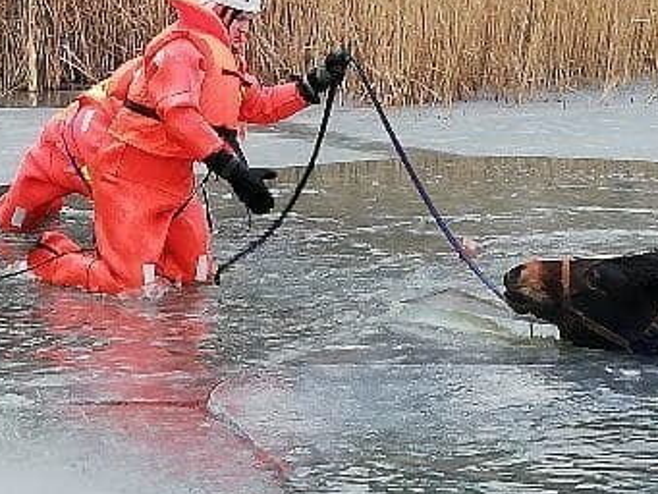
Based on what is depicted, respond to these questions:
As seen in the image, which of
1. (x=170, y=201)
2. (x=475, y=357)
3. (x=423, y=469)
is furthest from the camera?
(x=170, y=201)

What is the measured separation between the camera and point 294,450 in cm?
518

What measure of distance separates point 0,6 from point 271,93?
707 centimetres

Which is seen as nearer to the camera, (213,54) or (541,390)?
(541,390)

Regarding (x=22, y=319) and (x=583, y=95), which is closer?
(x=22, y=319)

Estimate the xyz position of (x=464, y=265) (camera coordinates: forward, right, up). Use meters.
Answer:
(7.47, 0.49, -0.07)

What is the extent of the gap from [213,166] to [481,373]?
57.9 inches

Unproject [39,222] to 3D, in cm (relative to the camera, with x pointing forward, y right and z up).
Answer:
(826, -118, 10)

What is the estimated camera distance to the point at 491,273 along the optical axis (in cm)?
731

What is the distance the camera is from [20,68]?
1319 cm

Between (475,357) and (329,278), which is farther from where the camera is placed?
(329,278)

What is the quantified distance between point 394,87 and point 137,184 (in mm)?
4483

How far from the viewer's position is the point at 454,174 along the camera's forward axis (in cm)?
955

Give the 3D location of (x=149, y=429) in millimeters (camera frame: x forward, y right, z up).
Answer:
(5359, -473, -483)

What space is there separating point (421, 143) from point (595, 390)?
4.72 metres

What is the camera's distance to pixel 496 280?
716cm

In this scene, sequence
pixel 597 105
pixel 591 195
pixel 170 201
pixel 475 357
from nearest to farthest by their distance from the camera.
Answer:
pixel 475 357 → pixel 170 201 → pixel 591 195 → pixel 597 105

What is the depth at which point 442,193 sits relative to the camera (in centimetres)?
904

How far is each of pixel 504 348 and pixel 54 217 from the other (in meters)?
2.74

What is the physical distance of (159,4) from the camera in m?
12.7

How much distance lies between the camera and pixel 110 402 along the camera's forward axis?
5.66 metres

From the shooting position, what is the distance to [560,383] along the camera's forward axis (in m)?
5.92

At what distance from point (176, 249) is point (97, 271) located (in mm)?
342
